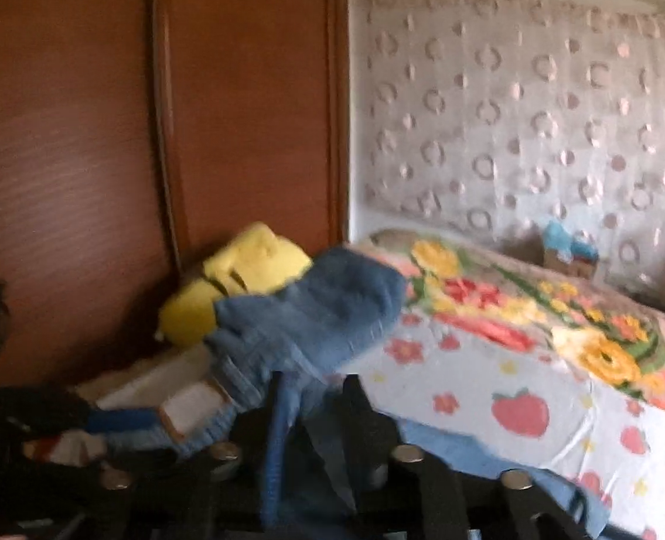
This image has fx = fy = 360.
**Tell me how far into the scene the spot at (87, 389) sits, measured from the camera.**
Roughly 64.7 centimeters.

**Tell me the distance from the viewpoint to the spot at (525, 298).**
Somewhere near 111.8 centimeters.

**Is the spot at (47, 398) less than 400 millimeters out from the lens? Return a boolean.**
True

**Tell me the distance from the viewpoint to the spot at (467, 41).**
The depth is 161.4 centimeters.

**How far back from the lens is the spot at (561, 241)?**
Close to 165.7 centimeters.

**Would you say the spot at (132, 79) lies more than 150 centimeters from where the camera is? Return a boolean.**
False

